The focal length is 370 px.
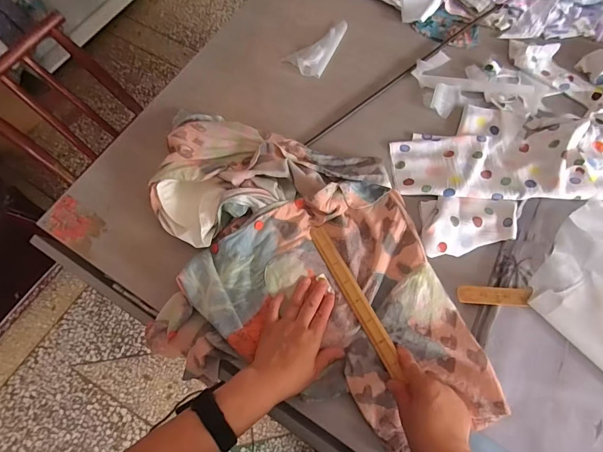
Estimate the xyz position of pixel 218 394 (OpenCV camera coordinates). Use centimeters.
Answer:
(-9.8, 20.0, 44.1)

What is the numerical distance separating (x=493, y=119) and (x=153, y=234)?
0.638m

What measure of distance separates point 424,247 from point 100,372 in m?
1.284

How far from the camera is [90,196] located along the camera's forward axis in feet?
2.205

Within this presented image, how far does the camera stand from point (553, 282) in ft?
1.773

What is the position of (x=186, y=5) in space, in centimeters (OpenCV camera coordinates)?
(-64.5, -124.2, 208.6)

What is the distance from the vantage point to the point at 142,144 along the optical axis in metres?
0.691

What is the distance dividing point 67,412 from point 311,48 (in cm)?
142.5

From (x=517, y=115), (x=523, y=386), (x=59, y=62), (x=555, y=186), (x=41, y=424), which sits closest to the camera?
(x=523, y=386)

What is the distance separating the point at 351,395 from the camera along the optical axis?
502 millimetres

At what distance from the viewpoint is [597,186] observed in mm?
592

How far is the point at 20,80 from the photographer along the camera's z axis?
175.8 centimetres

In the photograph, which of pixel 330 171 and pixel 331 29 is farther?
pixel 331 29

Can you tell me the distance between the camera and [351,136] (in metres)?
0.686

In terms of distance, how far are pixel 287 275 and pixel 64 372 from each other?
4.002 feet

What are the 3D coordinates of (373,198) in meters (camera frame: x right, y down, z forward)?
(0.124, -0.047, 0.632)

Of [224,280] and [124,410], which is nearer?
[224,280]

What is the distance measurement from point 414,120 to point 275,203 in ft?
1.028

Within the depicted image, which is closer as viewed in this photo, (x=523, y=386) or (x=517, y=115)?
(x=523, y=386)

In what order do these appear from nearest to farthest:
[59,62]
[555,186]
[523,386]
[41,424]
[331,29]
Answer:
[523,386] < [555,186] < [331,29] < [41,424] < [59,62]

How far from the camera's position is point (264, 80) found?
2.460 ft

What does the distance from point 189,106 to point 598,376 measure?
79.1cm

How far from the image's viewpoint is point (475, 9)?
0.779m
